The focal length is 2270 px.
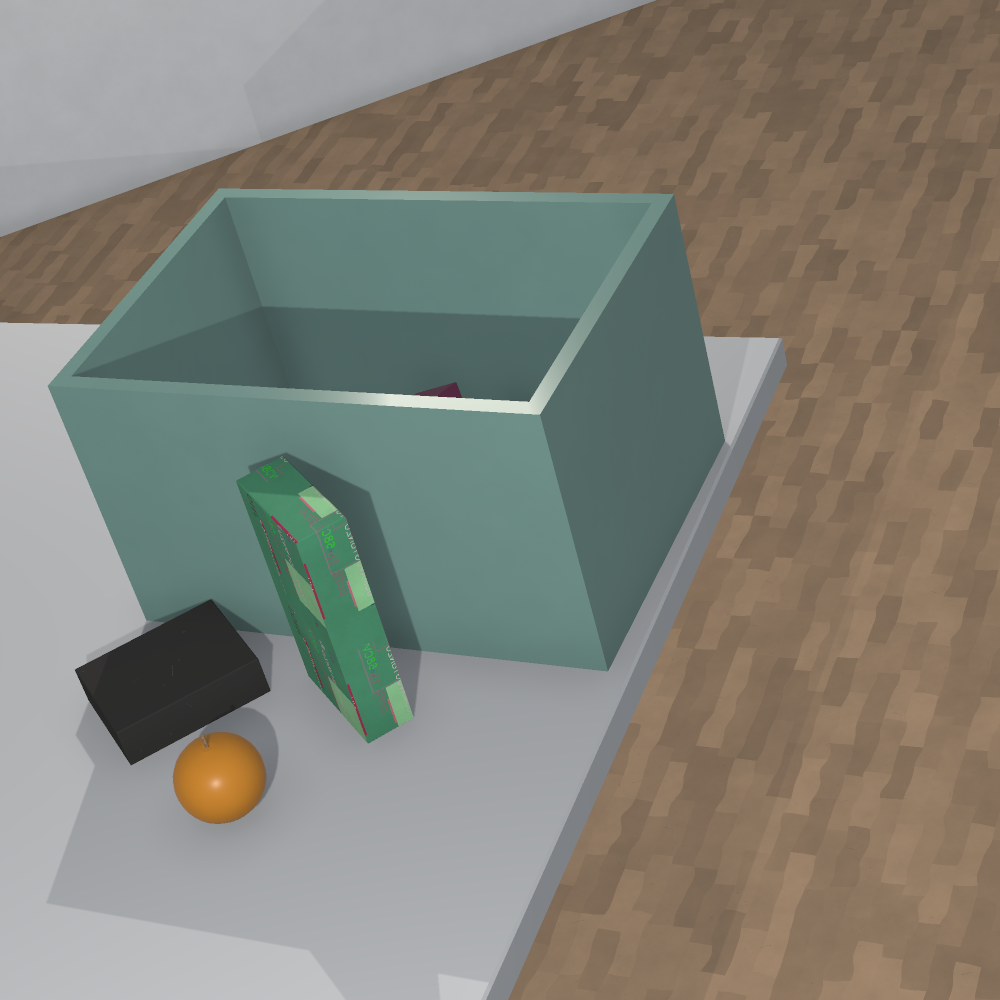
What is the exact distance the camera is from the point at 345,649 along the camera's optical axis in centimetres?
150.4

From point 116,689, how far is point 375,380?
13.98 inches

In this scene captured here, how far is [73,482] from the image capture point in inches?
74.44

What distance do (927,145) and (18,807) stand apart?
2.280 metres

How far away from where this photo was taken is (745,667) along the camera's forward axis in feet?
8.696

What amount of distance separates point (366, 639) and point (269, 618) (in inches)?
6.71

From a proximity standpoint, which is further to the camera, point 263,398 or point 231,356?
point 231,356

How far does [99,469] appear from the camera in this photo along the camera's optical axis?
1.625 m

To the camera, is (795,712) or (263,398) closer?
(263,398)

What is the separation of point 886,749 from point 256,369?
99.7 cm

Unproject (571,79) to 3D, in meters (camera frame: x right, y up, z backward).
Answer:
(0.124, 0.729, -3.933)

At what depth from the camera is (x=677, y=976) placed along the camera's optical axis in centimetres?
230.9

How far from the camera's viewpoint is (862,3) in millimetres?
3911

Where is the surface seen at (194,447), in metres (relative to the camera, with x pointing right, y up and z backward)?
(-0.211, 0.036, -1.570)

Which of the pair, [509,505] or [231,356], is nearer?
[509,505]

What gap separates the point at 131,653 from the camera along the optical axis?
1637 mm

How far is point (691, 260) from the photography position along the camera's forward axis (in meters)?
3.381
